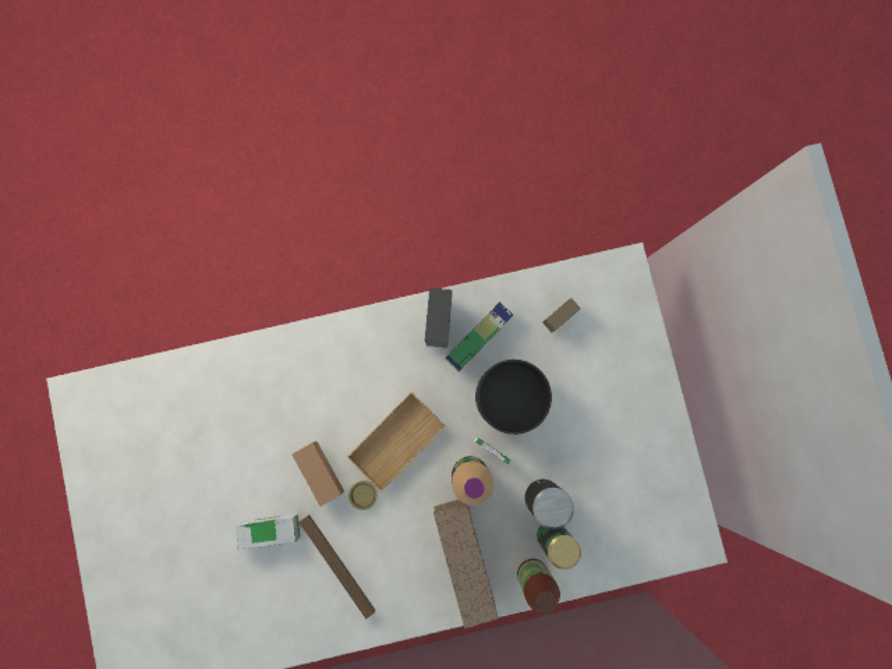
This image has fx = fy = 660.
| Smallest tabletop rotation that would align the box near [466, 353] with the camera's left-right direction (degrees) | 46° |
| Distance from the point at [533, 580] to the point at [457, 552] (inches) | 5.1 inches |
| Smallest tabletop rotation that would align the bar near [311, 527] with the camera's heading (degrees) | 36° |
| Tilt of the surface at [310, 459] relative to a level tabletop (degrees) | 1° |
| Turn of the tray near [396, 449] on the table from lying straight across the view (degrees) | 45° |
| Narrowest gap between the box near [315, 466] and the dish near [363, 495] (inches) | 0.3 inches |
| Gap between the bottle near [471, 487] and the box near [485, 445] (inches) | 0.8 inches |
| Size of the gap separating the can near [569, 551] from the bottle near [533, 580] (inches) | 0.8 inches |
